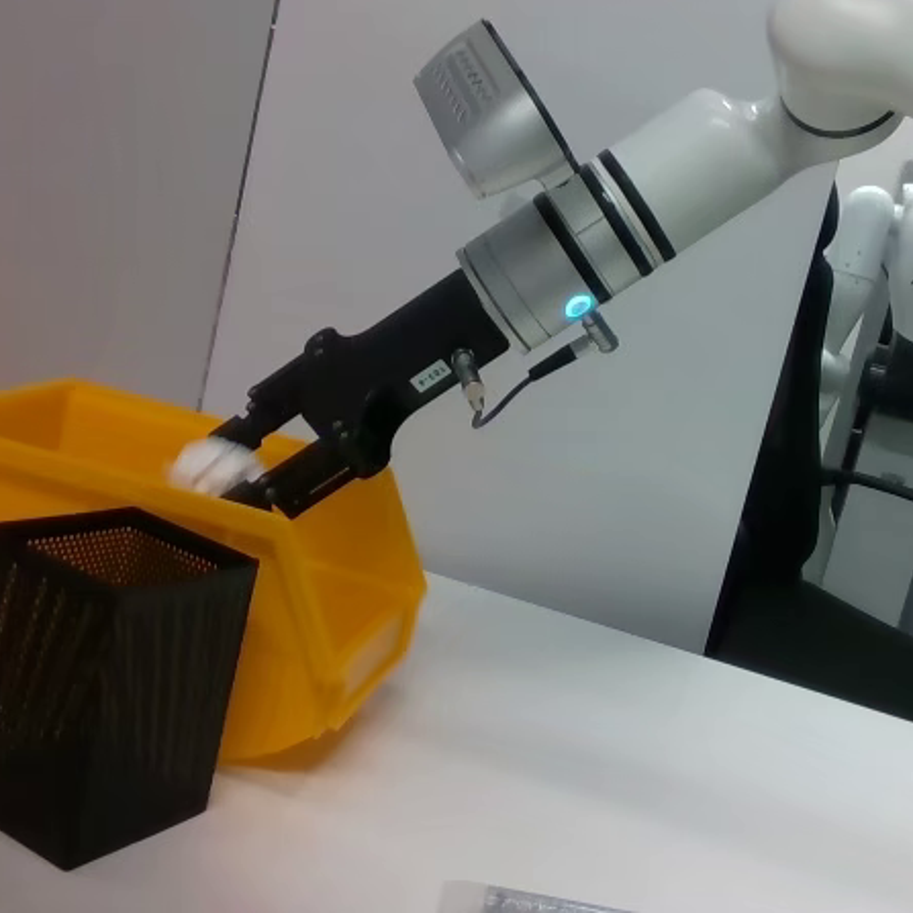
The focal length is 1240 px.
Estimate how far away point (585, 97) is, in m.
0.86
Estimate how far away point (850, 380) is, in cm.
260.9
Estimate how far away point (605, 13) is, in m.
0.84
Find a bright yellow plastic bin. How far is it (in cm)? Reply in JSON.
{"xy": [1, 478], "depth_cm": 53.9}
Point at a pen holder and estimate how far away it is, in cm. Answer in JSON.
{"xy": [105, 632], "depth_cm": 43.8}
